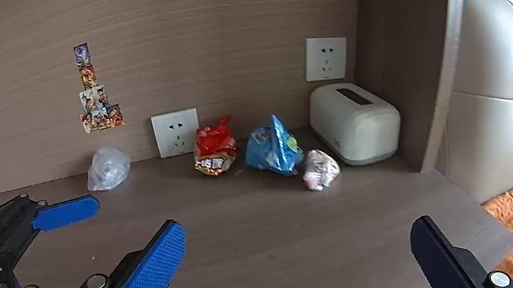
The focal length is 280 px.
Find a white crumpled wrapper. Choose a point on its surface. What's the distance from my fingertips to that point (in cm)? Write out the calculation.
Where the fingertips would meet: pixel (299, 223), depth ≈ 12.9 cm
White crumpled wrapper: pixel (320, 170), depth ≈ 39.7 cm
Forward = object depth - fingertip depth = 39.7 - 12.9 = 26.8 cm
Right of the fingertips ≈ 3.2 cm
Down from the fingertips ≈ -0.2 cm
Total distance = √(forward² + right² + down²) = √(26.8² + 3.2² + (-0.2)²) = 27.0 cm
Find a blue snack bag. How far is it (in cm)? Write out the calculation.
Location: (274, 153)
Edges: (253, 130), (290, 175)
Size in the image = √((290 - 253)² + (175 - 130)²) = 58 px
Real size ≈ 9.1 cm
Depth = focal length × real size / size in the image = 280 × 9.1 / 58 = 43.9 cm
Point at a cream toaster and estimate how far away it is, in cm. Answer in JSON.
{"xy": [356, 123], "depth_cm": 41.7}
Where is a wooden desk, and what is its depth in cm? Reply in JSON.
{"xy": [299, 257], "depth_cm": 30.1}
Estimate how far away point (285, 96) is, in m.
0.530
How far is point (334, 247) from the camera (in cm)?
31.3
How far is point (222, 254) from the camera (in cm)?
30.3
